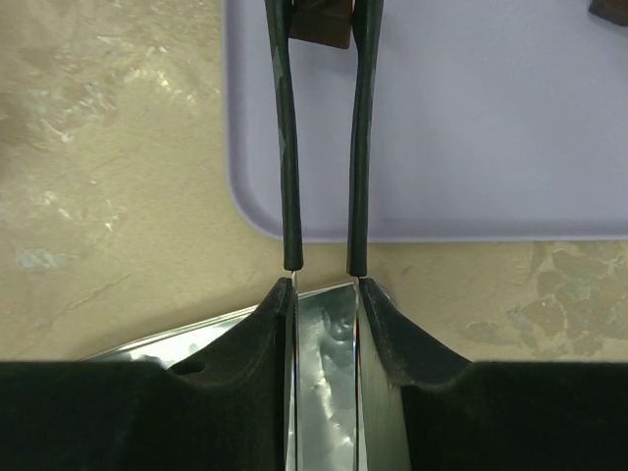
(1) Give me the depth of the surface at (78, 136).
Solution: Maybe 209 millimeters.
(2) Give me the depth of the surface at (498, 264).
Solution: Maybe 241 millimeters.
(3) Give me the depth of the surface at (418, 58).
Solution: Maybe 214 millimeters.
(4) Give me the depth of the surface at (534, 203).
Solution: Maybe 232 millimeters.
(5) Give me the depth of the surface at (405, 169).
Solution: Maybe 223 millimeters.
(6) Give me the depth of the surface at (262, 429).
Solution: Maybe 68 millimeters.
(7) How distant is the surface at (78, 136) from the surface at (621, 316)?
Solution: 323 millimeters
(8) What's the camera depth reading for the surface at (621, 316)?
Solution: 254 millimeters, roughly.
